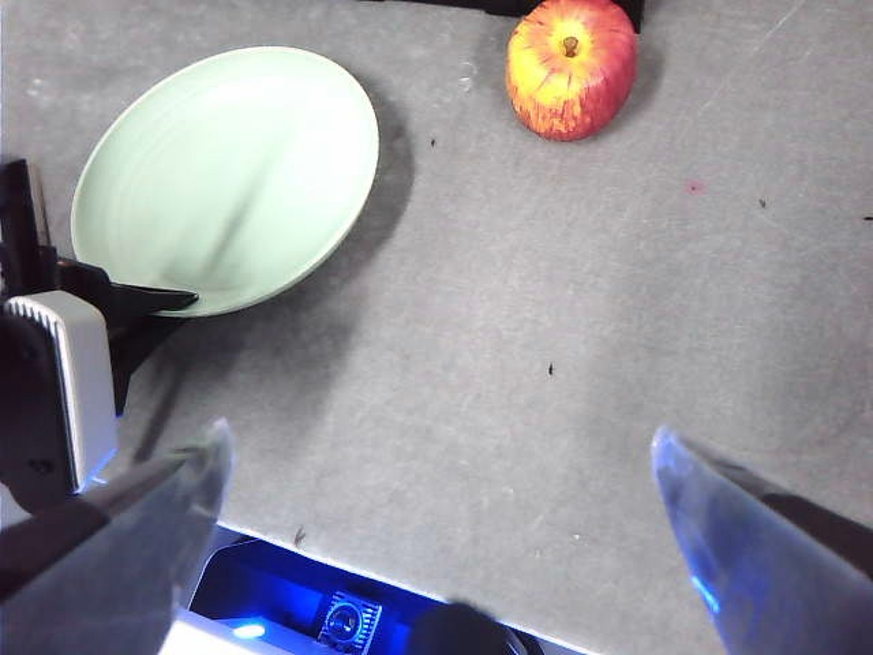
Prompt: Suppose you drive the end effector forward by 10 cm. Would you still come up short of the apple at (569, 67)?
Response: yes

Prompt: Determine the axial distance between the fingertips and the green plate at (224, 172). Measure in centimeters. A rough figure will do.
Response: ~31 cm

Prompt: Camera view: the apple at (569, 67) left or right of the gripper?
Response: right

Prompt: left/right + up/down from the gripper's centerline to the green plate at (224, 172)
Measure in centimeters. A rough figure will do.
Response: 15 cm left, 2 cm up

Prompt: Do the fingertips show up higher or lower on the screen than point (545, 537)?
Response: higher

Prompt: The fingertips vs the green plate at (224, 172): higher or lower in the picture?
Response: lower

